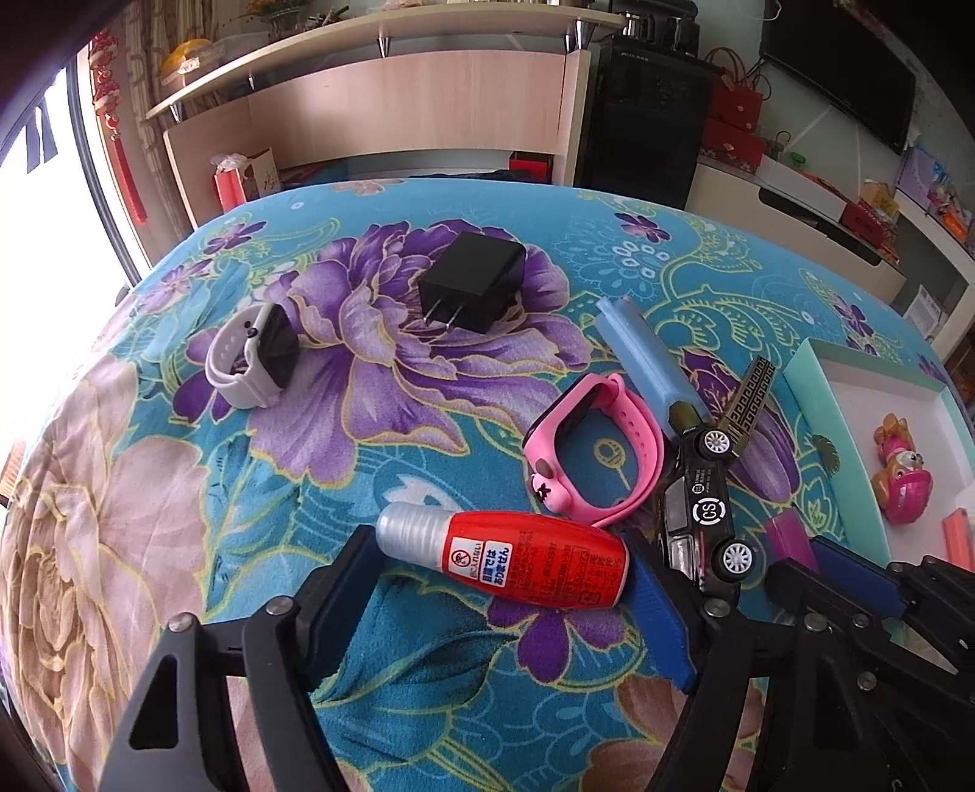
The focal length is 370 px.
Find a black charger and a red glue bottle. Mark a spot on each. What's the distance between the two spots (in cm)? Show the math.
Black charger: at (468, 287), depth ≈ 16.8 cm
Red glue bottle: at (549, 562), depth ≈ 9.7 cm
Gap across the image ≈ 10.7 cm
Depth gap = 16.8 - 9.7 = 7.1 cm
Distance = sqrt(gap across the image^2 + depth gap^2) = sqrt(10.7^2 + 7.1^2) = 12.8 cm
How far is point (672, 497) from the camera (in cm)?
11.4
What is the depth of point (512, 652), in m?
0.101
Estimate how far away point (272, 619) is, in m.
0.064
